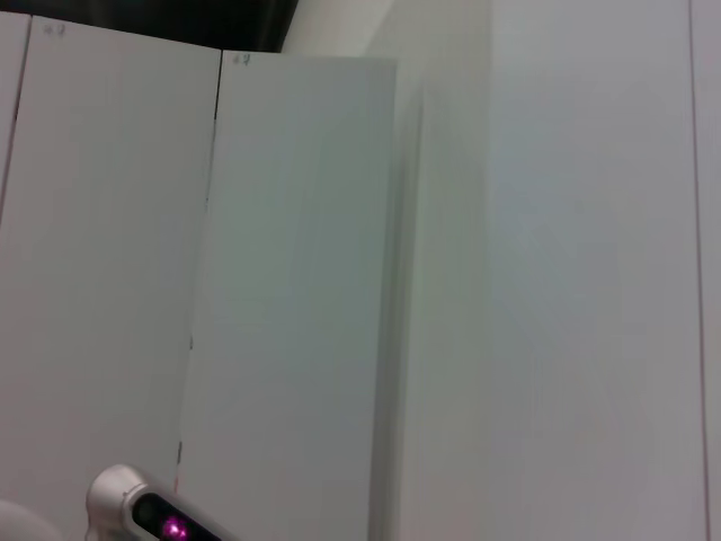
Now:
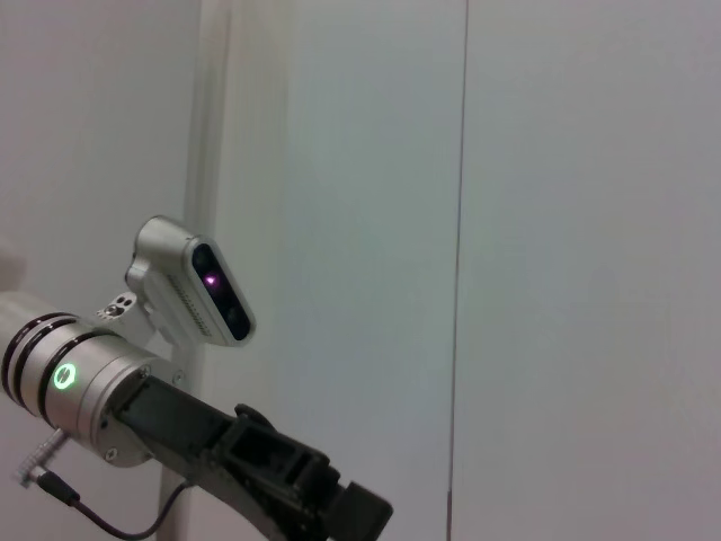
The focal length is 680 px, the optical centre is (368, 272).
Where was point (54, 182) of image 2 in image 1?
[271, 276]
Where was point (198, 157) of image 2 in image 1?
[400, 246]
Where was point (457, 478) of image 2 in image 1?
out of view
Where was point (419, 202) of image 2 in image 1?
[655, 296]
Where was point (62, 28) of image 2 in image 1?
[277, 137]
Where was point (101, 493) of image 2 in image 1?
out of view
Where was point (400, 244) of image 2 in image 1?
[633, 342]
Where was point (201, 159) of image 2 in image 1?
[402, 248]
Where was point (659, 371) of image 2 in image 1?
out of view
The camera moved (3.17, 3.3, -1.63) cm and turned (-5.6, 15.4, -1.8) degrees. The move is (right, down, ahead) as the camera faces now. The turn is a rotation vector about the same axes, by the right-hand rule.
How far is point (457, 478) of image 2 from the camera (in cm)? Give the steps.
Same point in image 1: out of view, so can't triangulate
Depth ≈ 58.5 cm
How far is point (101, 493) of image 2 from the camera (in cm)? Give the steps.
Same point in image 1: out of view, so can't triangulate
Depth ≈ 127.6 cm
